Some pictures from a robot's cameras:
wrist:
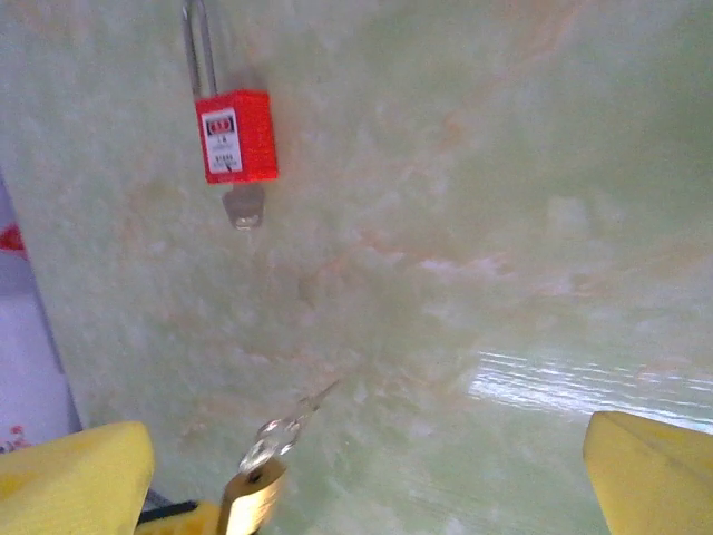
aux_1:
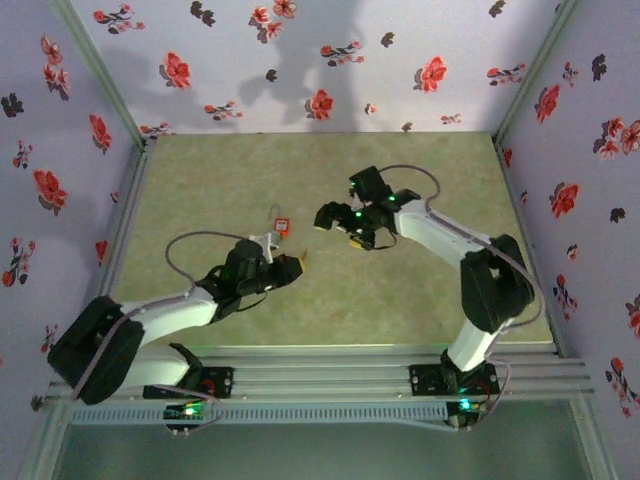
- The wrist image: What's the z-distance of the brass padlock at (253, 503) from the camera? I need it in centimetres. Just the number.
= 15.3
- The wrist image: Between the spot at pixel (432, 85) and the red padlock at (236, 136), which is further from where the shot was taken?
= red padlock at (236, 136)
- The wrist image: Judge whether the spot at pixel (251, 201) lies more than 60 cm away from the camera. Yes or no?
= no
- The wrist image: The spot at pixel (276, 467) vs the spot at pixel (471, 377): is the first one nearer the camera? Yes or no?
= yes
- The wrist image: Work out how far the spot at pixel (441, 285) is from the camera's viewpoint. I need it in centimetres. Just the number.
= 19.6
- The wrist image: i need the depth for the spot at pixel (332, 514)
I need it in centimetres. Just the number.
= 28.8
